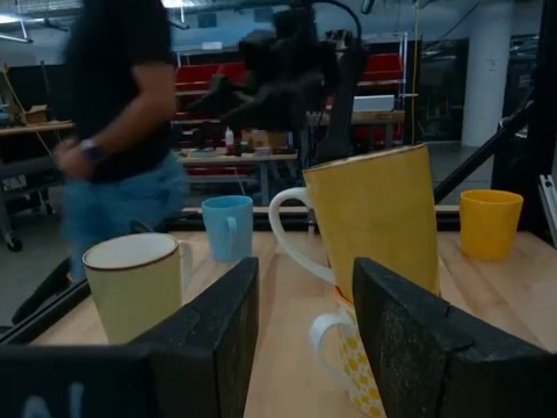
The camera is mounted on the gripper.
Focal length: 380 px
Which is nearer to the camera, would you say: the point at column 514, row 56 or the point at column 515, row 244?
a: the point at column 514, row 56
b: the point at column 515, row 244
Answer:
b
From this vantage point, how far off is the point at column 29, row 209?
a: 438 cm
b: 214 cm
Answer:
a
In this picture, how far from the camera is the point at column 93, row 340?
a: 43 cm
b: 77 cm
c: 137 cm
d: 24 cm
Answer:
a
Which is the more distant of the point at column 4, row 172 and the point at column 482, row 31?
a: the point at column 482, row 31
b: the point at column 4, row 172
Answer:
a
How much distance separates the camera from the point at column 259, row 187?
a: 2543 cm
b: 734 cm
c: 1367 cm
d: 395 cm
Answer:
d
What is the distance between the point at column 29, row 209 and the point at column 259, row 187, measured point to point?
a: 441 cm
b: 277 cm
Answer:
b
